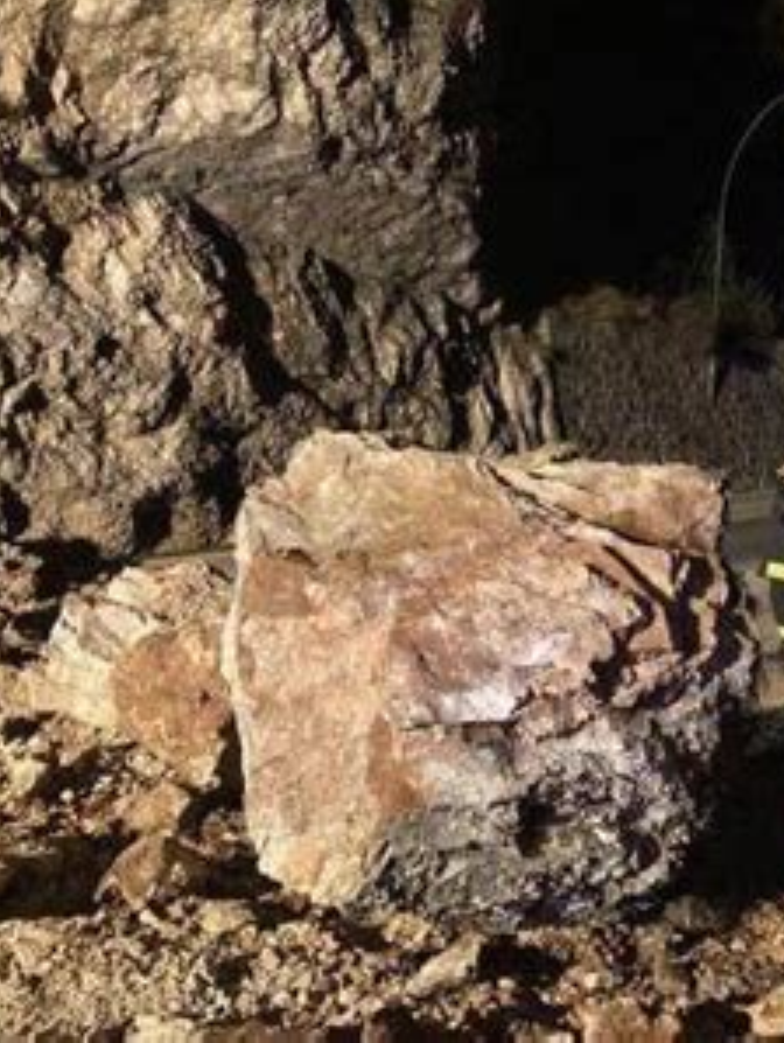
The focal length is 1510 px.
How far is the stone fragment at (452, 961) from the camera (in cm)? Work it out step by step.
Edge pixels: (411, 994), (487, 939)
True size ≈ 40.4 cm
Apparent size = √((487 - 411)² + (994 - 939)²) = 94 px
Distance from the camera = focal length × true size / apparent size = 1510 × 40.4 / 94 = 649.0 cm
